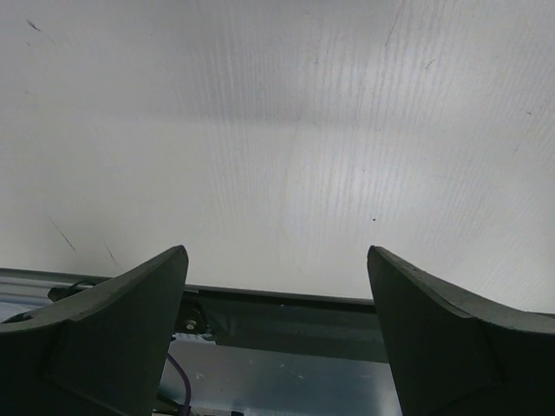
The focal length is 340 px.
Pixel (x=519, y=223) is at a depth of 25.1 cm.
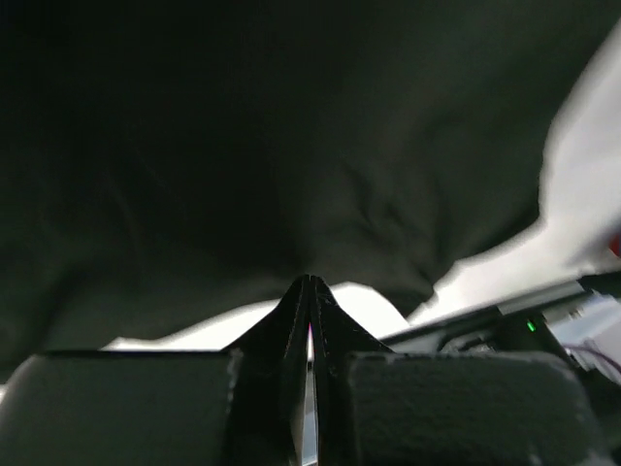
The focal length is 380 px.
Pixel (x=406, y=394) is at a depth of 3.0 cm.
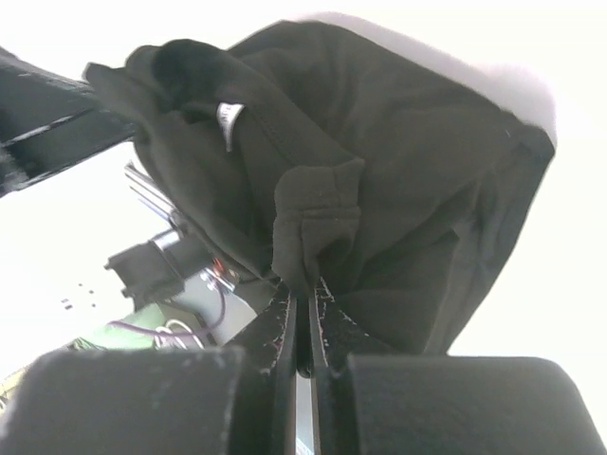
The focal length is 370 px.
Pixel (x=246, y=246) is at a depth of 20.1 cm.
